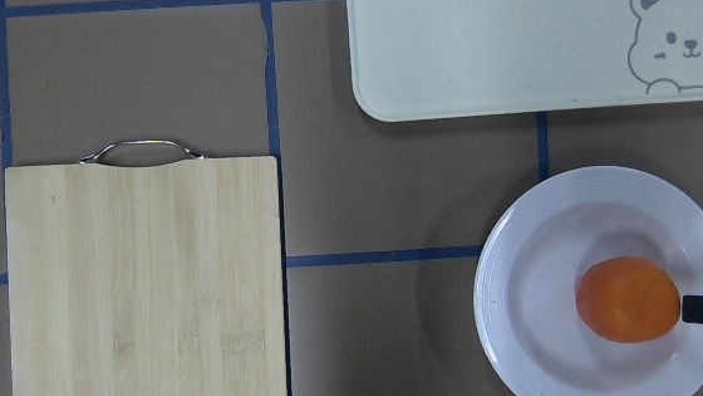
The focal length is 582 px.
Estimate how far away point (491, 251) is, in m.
0.490
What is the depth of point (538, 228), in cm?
49.8
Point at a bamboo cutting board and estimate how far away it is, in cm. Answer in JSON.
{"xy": [145, 340], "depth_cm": 51.8}
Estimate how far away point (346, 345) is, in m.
0.525
